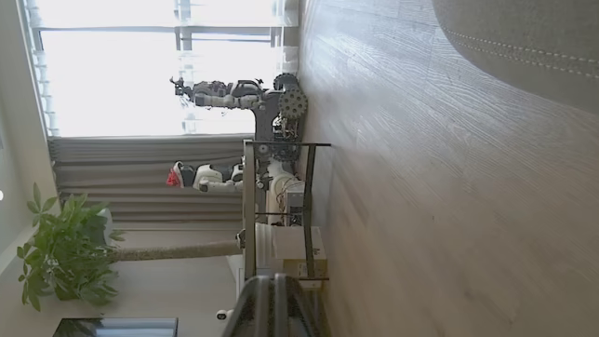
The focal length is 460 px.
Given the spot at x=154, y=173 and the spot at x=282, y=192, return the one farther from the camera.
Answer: spot at x=154, y=173
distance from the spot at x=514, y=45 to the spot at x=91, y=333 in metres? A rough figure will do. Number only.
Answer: 3.1
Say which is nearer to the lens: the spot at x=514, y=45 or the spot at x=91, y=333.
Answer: spot at x=514, y=45
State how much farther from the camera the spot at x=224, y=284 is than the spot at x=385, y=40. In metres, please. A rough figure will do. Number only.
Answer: 1.6
